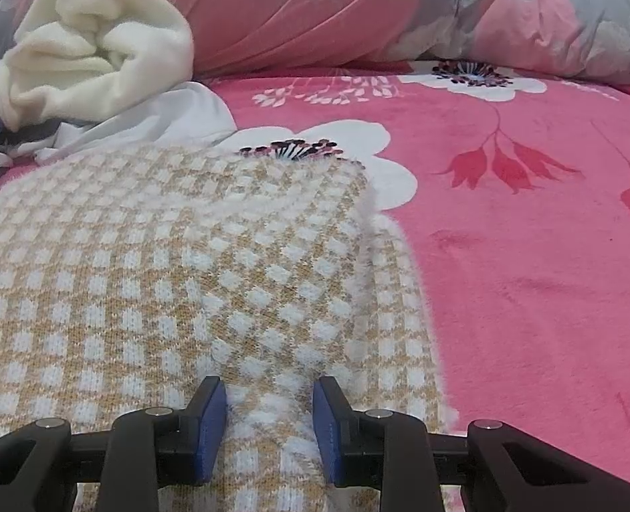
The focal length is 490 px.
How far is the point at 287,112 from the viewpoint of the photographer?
1.815 ft

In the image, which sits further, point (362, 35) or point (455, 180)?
point (362, 35)

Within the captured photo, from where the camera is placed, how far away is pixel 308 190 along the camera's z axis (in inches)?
7.77

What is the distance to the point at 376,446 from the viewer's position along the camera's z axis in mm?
94

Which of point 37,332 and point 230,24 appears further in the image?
point 230,24

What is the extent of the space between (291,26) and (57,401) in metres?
0.589

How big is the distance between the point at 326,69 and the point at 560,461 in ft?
2.186

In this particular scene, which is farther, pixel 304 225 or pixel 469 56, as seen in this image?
pixel 469 56

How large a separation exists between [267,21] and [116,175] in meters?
0.475

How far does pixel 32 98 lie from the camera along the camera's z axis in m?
0.459

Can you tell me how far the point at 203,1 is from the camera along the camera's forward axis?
0.555 metres

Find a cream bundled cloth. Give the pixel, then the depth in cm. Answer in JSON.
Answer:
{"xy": [94, 41], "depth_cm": 49.3}

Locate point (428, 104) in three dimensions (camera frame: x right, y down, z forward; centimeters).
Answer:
(13.7, -18.1, 56.9)

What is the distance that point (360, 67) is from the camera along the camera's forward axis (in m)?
0.689

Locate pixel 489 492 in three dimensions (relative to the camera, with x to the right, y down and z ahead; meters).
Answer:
(0.029, 0.038, 0.072)

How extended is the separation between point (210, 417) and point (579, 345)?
0.212 m

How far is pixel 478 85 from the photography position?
0.662 m

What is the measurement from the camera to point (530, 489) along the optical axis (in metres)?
0.065
